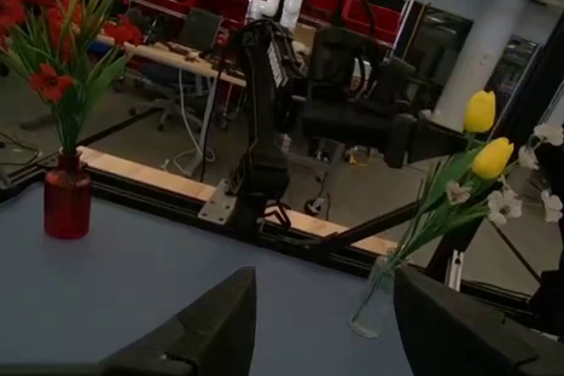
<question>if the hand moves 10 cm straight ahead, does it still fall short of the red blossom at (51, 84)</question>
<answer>Yes</answer>
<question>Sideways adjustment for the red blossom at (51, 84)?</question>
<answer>Left: 0.243 m</answer>
